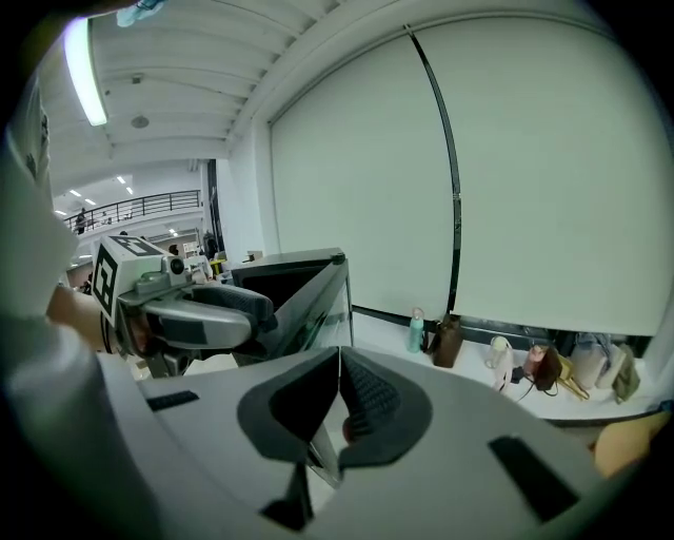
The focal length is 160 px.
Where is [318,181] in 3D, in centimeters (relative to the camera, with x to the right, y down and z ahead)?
(-18.5, -74.9, 125.0)

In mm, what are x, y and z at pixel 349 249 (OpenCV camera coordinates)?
(69, -159, 1230)

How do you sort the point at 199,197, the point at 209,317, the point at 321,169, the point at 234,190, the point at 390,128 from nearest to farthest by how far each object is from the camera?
the point at 209,317 < the point at 390,128 < the point at 321,169 < the point at 234,190 < the point at 199,197

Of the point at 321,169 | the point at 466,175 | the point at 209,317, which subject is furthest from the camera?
the point at 321,169

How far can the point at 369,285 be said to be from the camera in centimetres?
119.6

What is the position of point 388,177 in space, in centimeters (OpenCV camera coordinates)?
(29.7, -57.3, 89.0)

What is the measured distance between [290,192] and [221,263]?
2843mm

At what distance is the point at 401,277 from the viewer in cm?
101.5

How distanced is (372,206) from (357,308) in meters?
0.852

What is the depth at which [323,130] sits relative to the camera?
3.517ft

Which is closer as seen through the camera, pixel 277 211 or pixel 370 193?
pixel 370 193

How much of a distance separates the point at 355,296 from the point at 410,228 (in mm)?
698

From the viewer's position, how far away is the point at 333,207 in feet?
4.007

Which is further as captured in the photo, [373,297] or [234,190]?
[234,190]

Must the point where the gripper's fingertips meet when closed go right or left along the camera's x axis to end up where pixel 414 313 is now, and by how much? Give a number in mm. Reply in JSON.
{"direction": "right", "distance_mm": 429}

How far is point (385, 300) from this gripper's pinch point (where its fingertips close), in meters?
1.096

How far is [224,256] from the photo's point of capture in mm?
3529

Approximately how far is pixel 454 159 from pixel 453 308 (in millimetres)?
828

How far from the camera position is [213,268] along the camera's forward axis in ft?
10.137

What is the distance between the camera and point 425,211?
2.670 ft

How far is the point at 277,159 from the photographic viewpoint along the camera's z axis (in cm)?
154.3

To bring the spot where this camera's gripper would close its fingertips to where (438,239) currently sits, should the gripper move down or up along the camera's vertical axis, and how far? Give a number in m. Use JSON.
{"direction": "up", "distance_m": 0.222}

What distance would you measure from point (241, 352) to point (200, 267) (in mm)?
3236

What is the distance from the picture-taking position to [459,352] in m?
0.781

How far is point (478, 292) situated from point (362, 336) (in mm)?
792

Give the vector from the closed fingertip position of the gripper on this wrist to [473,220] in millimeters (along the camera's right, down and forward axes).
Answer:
(677, -299, 540)

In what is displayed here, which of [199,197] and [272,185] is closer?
[272,185]
